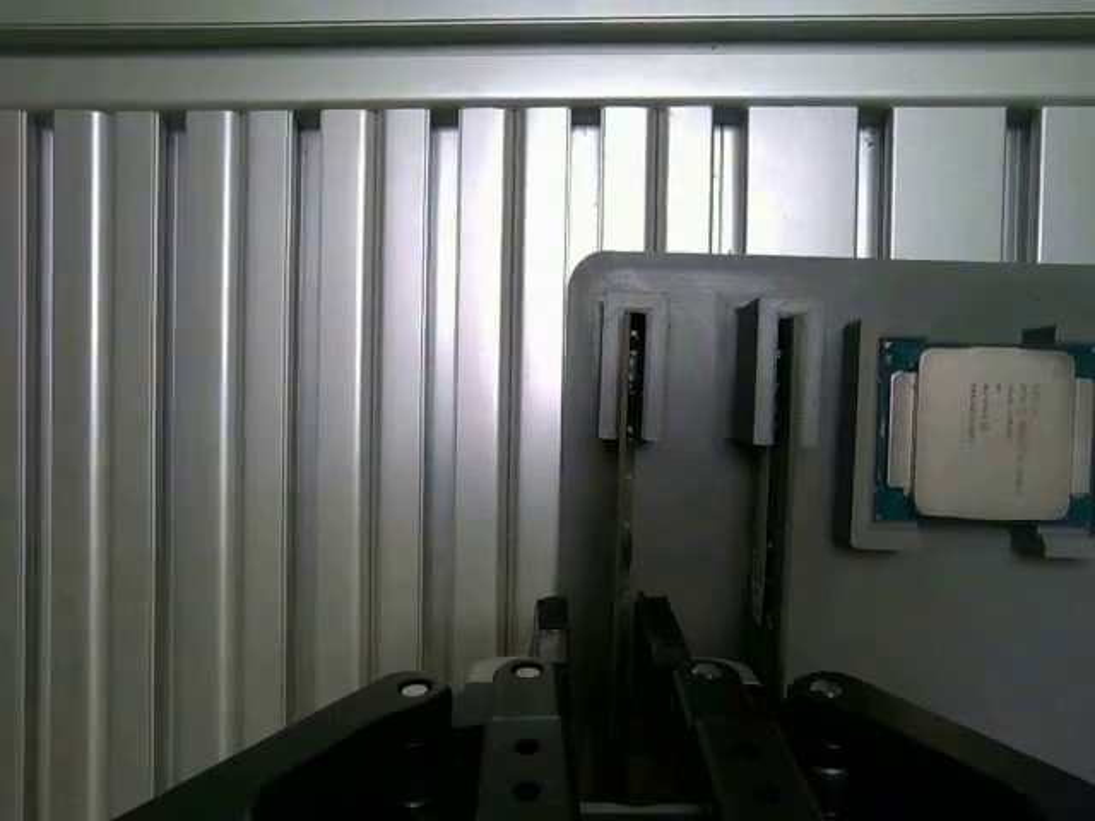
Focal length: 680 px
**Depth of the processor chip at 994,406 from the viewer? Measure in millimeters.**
162 millimeters

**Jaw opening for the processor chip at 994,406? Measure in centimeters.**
3.7 centimeters

